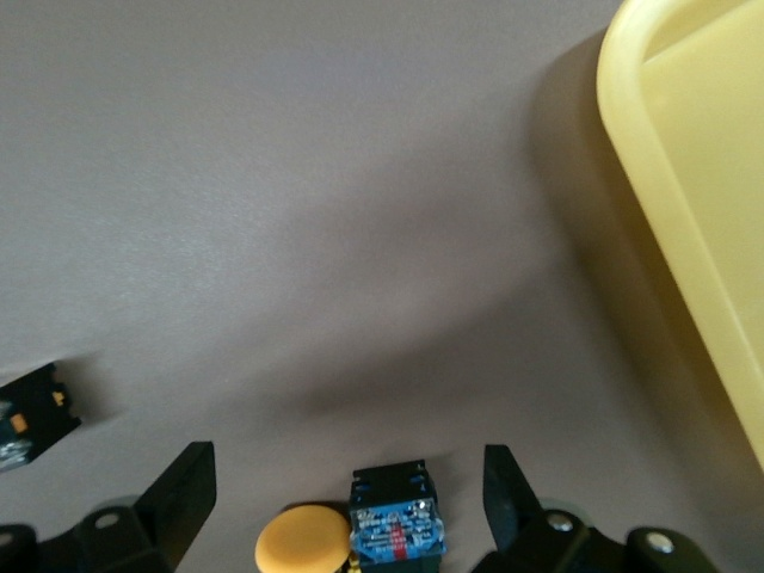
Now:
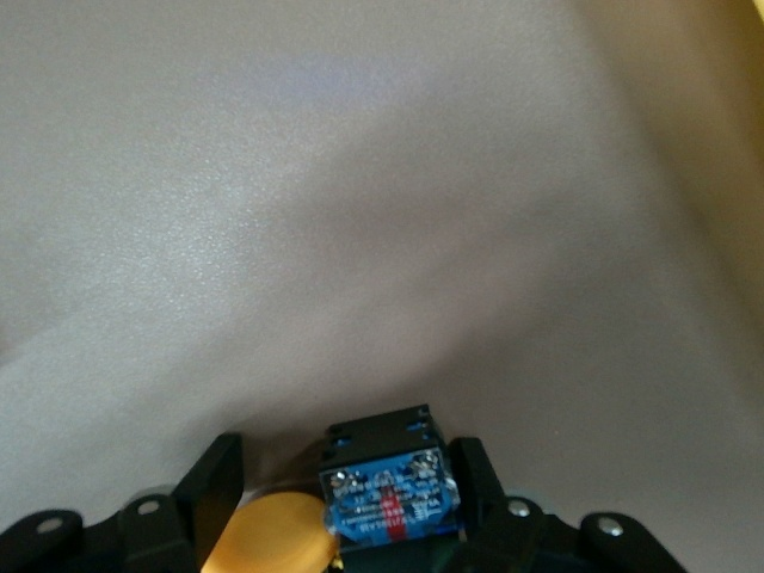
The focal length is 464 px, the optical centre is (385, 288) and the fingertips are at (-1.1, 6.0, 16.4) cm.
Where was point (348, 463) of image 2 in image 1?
[370, 505]
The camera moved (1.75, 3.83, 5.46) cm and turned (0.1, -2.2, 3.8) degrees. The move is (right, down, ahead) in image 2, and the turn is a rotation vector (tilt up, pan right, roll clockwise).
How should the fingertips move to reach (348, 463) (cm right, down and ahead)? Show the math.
In image 1: (370, 505)
Lens distortion: small
Without the rotation = (370, 505) rotated by (-0.1, 2.2, -3.8) degrees = (402, 506)
Disparity in x = 402 - 348 = 54 px
Pixels from centre = 402 - 385 = 17 px
Depth = (focal length · move right - pixels from centre · move ahead) / disparity = (464 · 1.75 - 17 · 5.46) / 54 = (812 - 92.82) / 54 = 719.18 / 54 = 13.3 cm
Right of the camera = (x - centre x) · depth / focal length = (348 - 385) · 13.3 / 464 = -1.1 cm
Down from the camera = (y - centre y) · depth / focal length = (463 - 288) · 13.3 / 464 = 5.0 cm
Offset = (right, down, depth) - fingertips = (-1.1, 5.0, 13.3) - (-1.1, 6.0, 16.4) = (0.0, -1.0, -3.1) cm
Between the fingers? maybe
